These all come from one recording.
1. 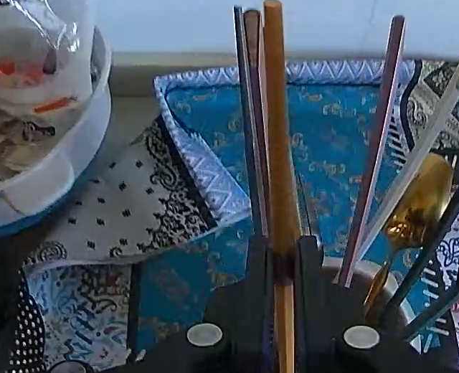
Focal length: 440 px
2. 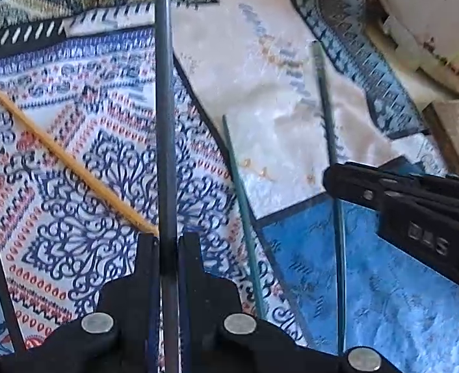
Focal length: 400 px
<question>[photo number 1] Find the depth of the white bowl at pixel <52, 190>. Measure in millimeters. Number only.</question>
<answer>246</answer>
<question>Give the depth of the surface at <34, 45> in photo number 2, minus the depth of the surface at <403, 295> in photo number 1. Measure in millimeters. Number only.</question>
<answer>87</answer>
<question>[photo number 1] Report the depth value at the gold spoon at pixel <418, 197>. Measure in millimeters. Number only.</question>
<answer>194</answer>
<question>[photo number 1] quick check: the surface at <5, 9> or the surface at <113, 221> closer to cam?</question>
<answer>surface at <5, 9></answer>
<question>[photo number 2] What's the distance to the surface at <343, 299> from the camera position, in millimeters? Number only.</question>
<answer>277</answer>
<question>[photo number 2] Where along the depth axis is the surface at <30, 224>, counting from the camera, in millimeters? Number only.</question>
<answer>229</answer>
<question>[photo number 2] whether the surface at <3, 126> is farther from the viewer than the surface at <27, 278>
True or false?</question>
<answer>true</answer>
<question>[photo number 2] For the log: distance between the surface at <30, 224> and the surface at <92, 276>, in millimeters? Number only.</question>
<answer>52</answer>
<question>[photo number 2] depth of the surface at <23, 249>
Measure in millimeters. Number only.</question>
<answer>221</answer>
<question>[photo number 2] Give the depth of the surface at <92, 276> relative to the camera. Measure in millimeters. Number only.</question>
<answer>228</answer>
